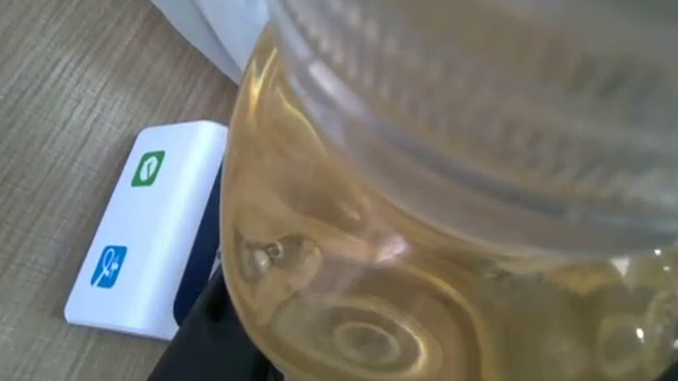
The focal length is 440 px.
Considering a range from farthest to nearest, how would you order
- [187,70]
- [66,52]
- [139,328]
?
1. [187,70]
2. [66,52]
3. [139,328]

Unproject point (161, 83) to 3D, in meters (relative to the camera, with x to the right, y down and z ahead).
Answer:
(-0.094, -0.057, 0.245)

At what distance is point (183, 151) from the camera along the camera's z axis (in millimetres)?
203

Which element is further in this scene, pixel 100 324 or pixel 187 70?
pixel 187 70

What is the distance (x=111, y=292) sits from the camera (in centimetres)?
18.4

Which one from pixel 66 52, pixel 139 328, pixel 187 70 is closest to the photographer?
pixel 139 328

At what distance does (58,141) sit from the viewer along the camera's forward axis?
206 millimetres

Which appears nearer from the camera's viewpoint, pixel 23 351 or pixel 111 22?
pixel 23 351

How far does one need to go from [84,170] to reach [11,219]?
0.035 meters

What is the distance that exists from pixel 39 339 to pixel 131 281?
0.052 metres

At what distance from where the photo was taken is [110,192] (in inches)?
8.66

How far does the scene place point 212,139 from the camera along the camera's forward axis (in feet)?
0.668

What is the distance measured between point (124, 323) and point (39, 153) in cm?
8.6

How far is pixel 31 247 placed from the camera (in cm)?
19.4

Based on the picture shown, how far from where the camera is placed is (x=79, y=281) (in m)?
0.197

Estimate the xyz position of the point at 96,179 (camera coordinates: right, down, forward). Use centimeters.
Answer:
(-11.3, -0.5, 21.6)

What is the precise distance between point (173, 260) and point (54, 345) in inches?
2.75

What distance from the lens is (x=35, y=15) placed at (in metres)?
0.203

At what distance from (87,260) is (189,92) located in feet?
0.349

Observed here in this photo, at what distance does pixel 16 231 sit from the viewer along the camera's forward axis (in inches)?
7.49

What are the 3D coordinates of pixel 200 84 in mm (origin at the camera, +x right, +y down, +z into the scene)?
(-79, -61, 263)

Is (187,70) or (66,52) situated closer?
(66,52)

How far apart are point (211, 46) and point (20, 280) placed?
0.142m
